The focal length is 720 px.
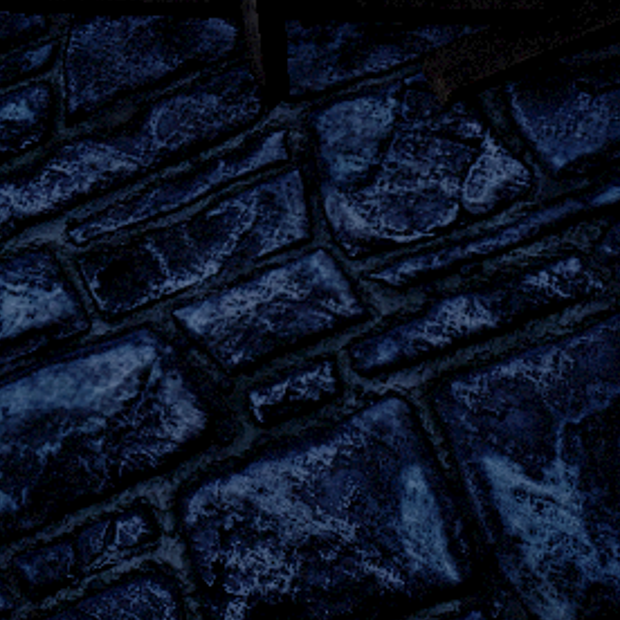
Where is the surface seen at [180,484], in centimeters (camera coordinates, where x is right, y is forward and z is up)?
(-47, 266, -59)

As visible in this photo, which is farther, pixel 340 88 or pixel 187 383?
pixel 340 88

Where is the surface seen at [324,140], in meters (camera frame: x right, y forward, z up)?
(0.06, 2.90, 0.69)

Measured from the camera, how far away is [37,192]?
2.85 m

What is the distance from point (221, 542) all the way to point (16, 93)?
200 cm

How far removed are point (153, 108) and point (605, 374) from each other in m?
1.93

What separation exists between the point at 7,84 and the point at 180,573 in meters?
2.10

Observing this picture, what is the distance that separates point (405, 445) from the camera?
8.85ft

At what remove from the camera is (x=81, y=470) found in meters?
2.66

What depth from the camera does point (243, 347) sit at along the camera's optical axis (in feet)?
9.02

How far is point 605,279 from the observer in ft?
9.22

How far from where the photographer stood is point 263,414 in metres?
2.71

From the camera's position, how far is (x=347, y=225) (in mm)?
2837

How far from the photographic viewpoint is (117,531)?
263 centimetres

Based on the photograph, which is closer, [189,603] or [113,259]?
[189,603]

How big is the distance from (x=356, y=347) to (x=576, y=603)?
98cm

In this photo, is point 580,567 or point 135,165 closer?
point 580,567

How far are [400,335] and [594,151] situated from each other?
1.02 metres

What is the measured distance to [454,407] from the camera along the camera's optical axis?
2.72 metres

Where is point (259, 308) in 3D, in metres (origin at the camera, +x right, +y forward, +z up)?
(-0.20, 2.78, 0.01)

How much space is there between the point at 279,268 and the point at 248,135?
1.88ft
